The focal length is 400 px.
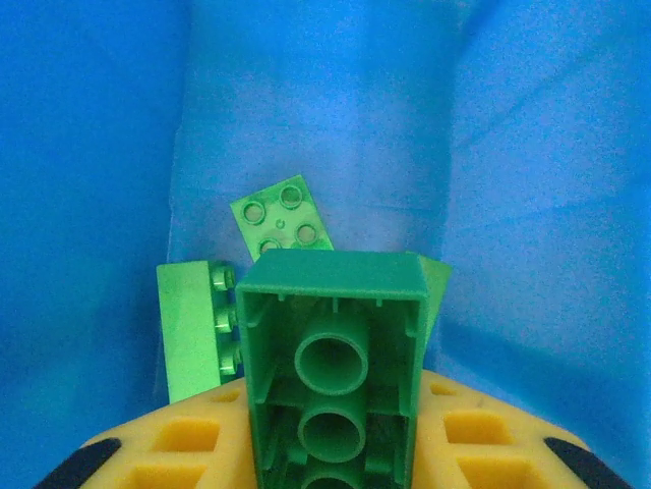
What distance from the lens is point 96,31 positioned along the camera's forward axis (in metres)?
0.112

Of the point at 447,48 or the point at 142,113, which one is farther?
the point at 447,48

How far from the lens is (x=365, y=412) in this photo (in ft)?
0.251

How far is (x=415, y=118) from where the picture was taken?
0.607ft

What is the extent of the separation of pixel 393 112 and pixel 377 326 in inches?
5.21

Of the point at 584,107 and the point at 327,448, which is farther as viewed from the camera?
the point at 584,107

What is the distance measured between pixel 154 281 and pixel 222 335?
0.132 feet

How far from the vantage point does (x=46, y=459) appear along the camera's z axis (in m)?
0.108

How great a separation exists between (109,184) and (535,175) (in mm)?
135

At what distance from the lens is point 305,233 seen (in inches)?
6.33

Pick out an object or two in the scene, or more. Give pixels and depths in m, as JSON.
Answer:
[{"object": "green brick", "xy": [334, 357], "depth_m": 0.078}, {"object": "bin floor", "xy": [392, 163], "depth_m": 0.183}]

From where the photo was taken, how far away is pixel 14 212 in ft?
0.292

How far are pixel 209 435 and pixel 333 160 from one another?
0.443 feet

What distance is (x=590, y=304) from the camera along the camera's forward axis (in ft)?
0.312

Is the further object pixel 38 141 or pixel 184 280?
pixel 184 280

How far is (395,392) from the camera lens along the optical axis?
0.266ft

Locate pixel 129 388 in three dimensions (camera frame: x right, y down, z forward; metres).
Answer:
(-0.076, 0.055, 0.152)

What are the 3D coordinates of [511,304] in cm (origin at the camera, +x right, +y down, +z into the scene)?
(6.0, 1.9, 12.8)
